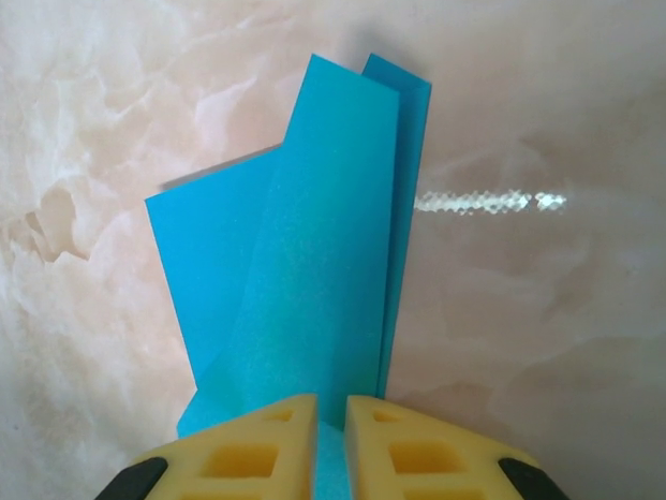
Q1. ok so the paper plane seen at (301, 262) and the surface at (8, 117), which one is further away from the camera in this shot
A1. surface at (8, 117)

Q2. Figure out whether the surface at (358, 437) or the surface at (150, 306) is nearer the camera.
A2. surface at (358, 437)

Q3. Which is further into the scene, the surface at (240, 282) or the surface at (589, 394)?
A3. surface at (240, 282)

Q4. What's the 3D distance the paper plane seen at (301, 262) to the surface at (589, 394)? Use meters. No need to be exact. Just the number.
A4. 0.06

Q5. what depth is the surface at (374, 332) at
Use meters. No need to be exact. Just the number.
A5. 0.08

Q6. depth from camera for the surface at (485, 144)
Use meters. No need to be exact. Just the number.
A6. 0.07

